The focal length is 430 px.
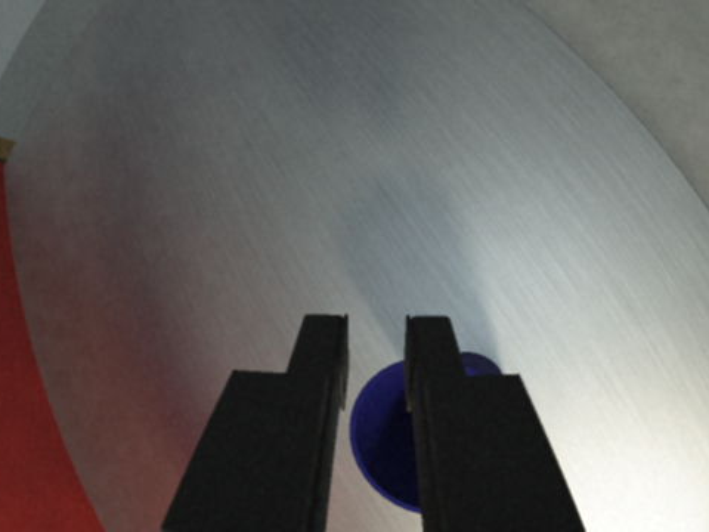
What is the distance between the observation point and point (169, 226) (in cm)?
36.8

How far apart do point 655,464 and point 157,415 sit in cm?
41.2

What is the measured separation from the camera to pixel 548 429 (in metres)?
0.227

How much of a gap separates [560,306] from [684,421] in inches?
4.38

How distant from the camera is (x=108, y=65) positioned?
45.2 cm

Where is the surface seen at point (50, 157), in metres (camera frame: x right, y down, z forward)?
(-0.444, -0.156, 0.501)

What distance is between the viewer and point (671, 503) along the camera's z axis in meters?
0.187

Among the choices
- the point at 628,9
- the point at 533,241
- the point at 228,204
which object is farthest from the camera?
the point at 628,9

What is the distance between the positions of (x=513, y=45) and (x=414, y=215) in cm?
13.6

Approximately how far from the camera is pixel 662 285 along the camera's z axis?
204 millimetres

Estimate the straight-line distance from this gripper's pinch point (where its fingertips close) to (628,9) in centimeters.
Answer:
140.5

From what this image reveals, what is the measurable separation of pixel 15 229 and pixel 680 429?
0.848 metres

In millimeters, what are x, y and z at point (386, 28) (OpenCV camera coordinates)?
(22, -179, 288)

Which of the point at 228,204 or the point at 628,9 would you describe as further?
the point at 628,9

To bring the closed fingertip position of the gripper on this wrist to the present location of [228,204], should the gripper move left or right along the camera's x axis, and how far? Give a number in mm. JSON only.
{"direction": "left", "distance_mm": 111}

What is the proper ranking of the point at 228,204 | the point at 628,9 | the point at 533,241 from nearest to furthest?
the point at 533,241, the point at 228,204, the point at 628,9

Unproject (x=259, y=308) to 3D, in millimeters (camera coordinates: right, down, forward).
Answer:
(-72, 32, 319)

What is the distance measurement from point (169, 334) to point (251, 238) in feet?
0.418

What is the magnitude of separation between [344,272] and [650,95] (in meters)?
1.155

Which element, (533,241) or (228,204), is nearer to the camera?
(533,241)

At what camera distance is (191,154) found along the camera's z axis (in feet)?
1.188

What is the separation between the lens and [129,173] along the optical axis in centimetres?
40.3

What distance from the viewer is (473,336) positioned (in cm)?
25.1

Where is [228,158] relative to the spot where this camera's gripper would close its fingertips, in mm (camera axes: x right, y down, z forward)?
(-114, -115, 200)

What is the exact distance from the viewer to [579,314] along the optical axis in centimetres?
22.5
